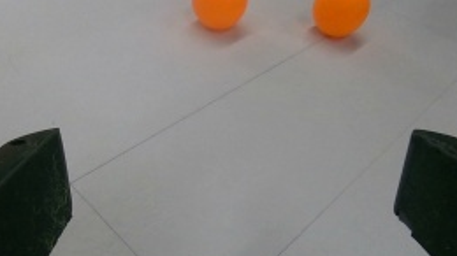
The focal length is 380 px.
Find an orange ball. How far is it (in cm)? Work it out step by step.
Position in the image: (341, 0)
Edges: (313, 7), (368, 7)
Size in pixels = 368 - 313 = 55 px
True size: about 3.7 cm
Distance from the camera = focal length * true size / size in pixels = 380 * 3.7 / 55 = 25.6 cm
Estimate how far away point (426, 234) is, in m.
0.087
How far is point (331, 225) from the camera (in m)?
0.176
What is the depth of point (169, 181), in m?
0.185
